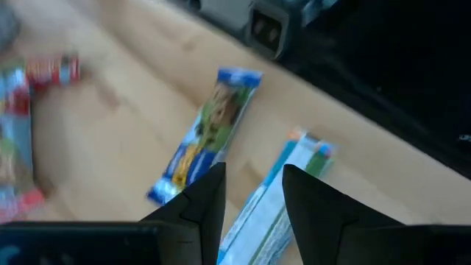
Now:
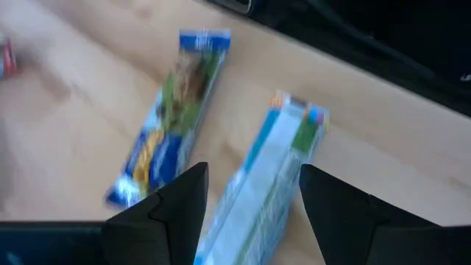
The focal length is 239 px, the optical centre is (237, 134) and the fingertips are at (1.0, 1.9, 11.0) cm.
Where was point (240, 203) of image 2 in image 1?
[259, 210]
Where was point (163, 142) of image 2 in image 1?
[199, 155]
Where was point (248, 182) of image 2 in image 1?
[267, 197]
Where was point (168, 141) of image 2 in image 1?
[203, 155]
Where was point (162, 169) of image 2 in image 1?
[197, 177]
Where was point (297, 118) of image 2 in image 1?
[310, 150]
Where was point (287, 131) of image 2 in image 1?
[301, 160]
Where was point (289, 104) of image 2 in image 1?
[304, 138]
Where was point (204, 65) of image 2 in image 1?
[237, 97]
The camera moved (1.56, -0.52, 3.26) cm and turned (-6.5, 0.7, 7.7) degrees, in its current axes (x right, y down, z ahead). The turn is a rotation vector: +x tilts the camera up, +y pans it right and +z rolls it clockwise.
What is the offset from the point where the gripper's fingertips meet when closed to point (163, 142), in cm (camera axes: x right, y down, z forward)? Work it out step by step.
In image 1: (199, 155)
Lens distortion: small
Corrected for the turn = (199, 155) rotated by (6.5, -0.7, -7.7) degrees = (198, 133)
Shift in x = 198 − 163 = 35 px
Pixels from centre = 198 − 237 = -39 px
Depth = (focal length × move right − pixels from centre × move ahead) ÷ shift = (239 × 1.56 − (-39) × 3.26) ÷ 35 = (372.84 − (-127.14)) ÷ 35 = 499.98 ÷ 35 = 14.3 cm
Right of the camera = (x − centre x) × depth ÷ focal length = (163 − 237) × 14.3 ÷ 239 = -4.4 cm
Down from the camera = (y − centre y) × depth ÷ focal length = (142 − 134) × 14.3 ÷ 239 = 0.5 cm
From the fingertips = (right, down, depth) − fingertips = (-4.4, 0.5, 14.3) − (1.0, 1.9, 11.0) = (-5.4, -1.4, 3.3) cm
Between the fingers? no
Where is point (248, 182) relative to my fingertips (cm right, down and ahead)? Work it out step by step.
In image 1: (267, 197)
Lens distortion: small
Corrected for the turn = (267, 197) rotated by (6.5, -0.7, -7.7) degrees = (270, 164)
Shift in x = 270 − 248 = 22 px
Pixels from centre = 270 − 237 = 33 px
Depth = (focal length × move right − pixels from centre × move ahead) ÷ shift = (239 × 1.56 − 33 × 3.26) ÷ 22 = (372.84 − 107.58) ÷ 22 = 265.26 ÷ 22 = 12.1 cm
Right of the camera = (x − centre x) × depth ÷ focal length = (248 − 237) × 12.1 ÷ 239 = 0.6 cm
Down from the camera = (y − centre y) × depth ÷ focal length = (182 − 134) × 12.1 ÷ 239 = 2.4 cm
From the fingertips = (right, down, depth) − fingertips = (0.6, 2.4, 12.1) − (1.0, 1.9, 11.0) = (-0.4, 0.5, 1.1) cm
Between the fingers? maybe
